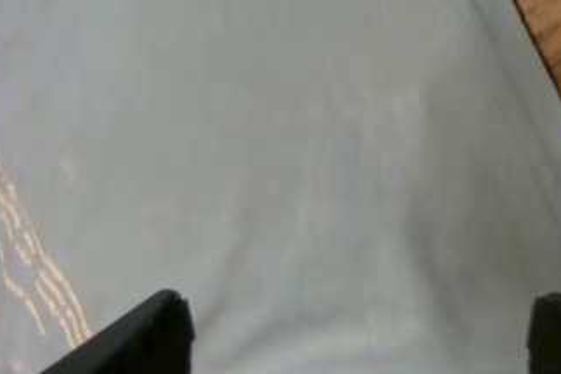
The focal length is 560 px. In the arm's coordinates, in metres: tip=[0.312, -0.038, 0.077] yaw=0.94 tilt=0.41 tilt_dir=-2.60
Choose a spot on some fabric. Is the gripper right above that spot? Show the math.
Fabric: at (180, 82)
Spot straight below the gripper: (467, 158)
Offset right in the picture ≈ -0.109 m
Offset up in the picture ≈ 0.014 m
Picture right, in the arm's axes = (cos(yaw), sin(yaw)) = (cos(0.94), sin(0.94)) = (0.590, 0.808)
Picture up, in the arm's axes = (-sin(yaw), cos(yaw)) = (-0.808, 0.590)
Move = offset right × picture right + offset up × picture up = -0.109 × (0.590, 0.808) + 0.014 × (-0.808, 0.590) = (-0.076, -0.080) m
Goal = tip + move = (0.312, -0.038) + (-0.076, -0.080) = (0.236, -0.118) m
Distance to move = √((-0.076)² + (-0.080)²) = 0.110 m
Lined up (within 0.02 m)? 0.110 ≥ 0.02, so no
